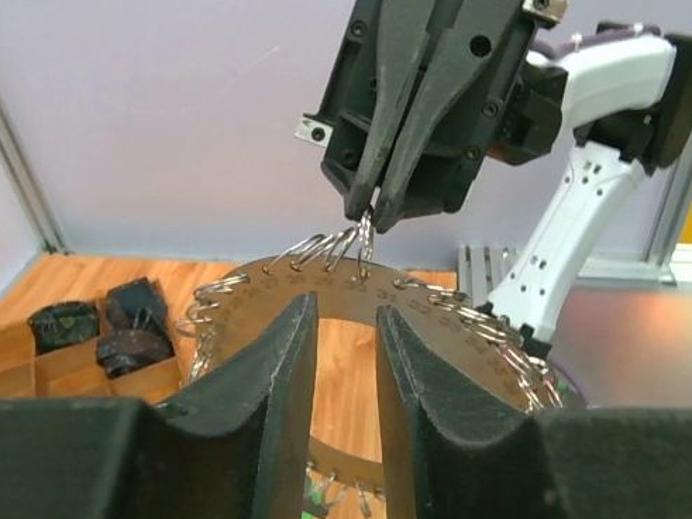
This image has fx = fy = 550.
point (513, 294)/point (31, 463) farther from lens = point (513, 294)
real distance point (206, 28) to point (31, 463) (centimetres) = 78.9
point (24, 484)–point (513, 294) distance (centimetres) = 54.8
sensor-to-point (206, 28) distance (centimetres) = 73.2
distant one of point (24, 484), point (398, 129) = point (398, 129)
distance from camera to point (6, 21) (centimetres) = 76.3
